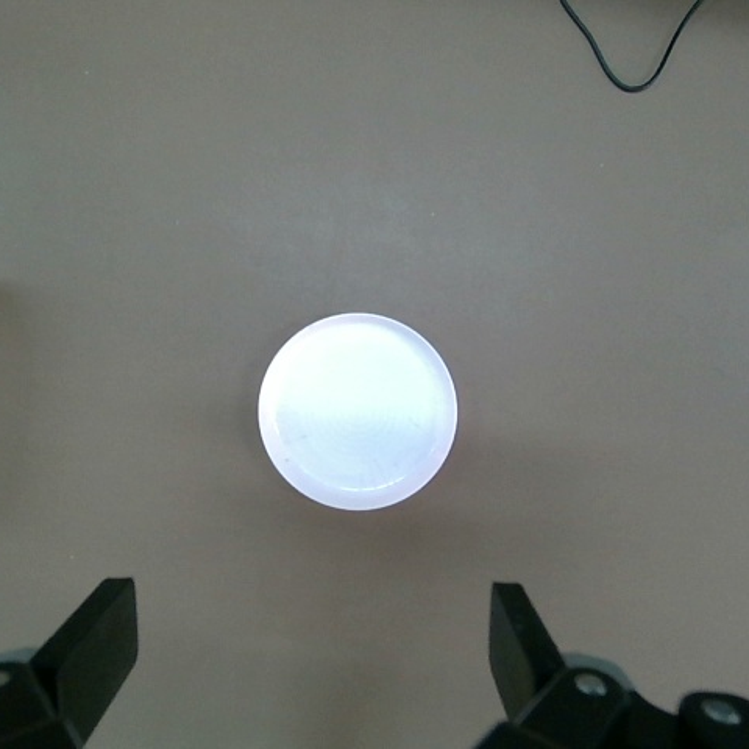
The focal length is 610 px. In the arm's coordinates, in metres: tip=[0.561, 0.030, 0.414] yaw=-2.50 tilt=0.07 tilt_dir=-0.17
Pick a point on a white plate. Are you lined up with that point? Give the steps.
White plate: at (356, 404)
Spot straight below the gripper: (364, 411)
Gap right in the image ≈ -0.007 m
Gap up in the image ≈ 0.007 m
Image right, in the arm's axes = (cos(yaw), sin(yaw)) = (cos(-2.50), sin(-2.50)) = (-0.801, -0.598)
Image up, in the arm's axes = (-sin(yaw), cos(yaw)) = (0.598, -0.801)
Move = gap right × image right + gap up × image up = -0.007 × (-0.801, -0.598) + 0.007 × (0.598, -0.801) = (0.010, -0.001) m
Target = tip + move = (0.561, 0.030) + (0.010, -0.001) = (0.571, 0.029) m
Distance to move = √(0.010² + (-0.001)²) = 0.010 m
Lined up (within 0.02 m)? 0.010 < 0.02, so yes
